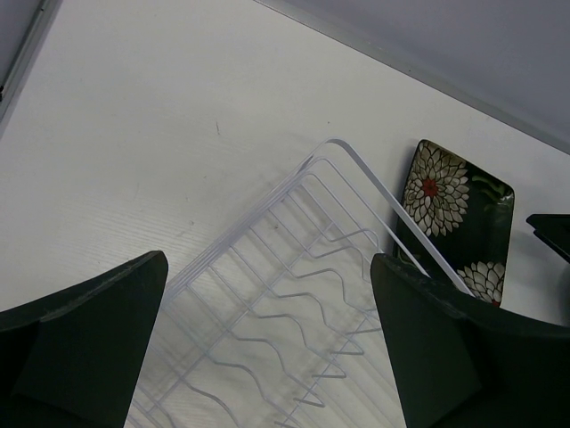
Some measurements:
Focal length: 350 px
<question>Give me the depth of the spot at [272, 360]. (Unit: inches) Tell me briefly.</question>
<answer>Maybe 14.8 inches.</answer>
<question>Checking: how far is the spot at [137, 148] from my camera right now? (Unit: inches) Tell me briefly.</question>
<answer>About 14.4 inches.</answer>
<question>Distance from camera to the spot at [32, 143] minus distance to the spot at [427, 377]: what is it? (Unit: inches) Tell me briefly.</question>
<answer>Something like 9.4 inches.</answer>
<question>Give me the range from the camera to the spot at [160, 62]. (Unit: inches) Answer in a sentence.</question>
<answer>The camera is 15.4 inches from the spot at [160, 62].</answer>
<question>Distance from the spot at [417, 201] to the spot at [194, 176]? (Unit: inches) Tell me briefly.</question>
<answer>Roughly 11.6 inches in a straight line.</answer>
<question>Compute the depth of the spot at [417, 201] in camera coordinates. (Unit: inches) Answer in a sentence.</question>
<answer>Its depth is about 18.5 inches.</answer>
